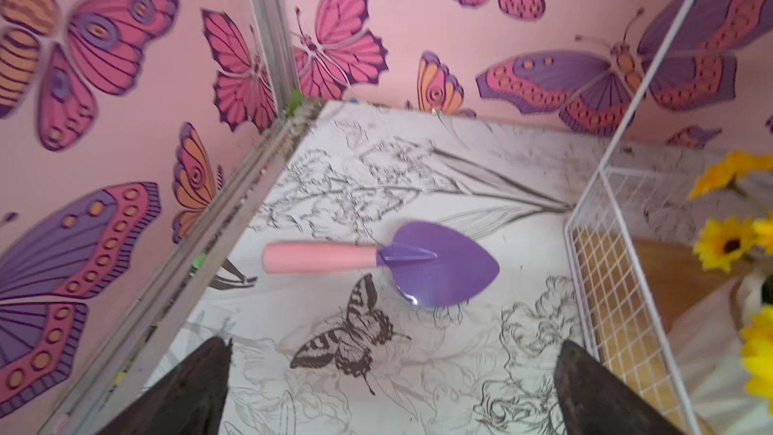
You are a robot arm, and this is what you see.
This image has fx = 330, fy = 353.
Would you say the purple trowel located at 426,265 is less than 15 cm from the gripper's fingertips? Yes or no?
Answer: no
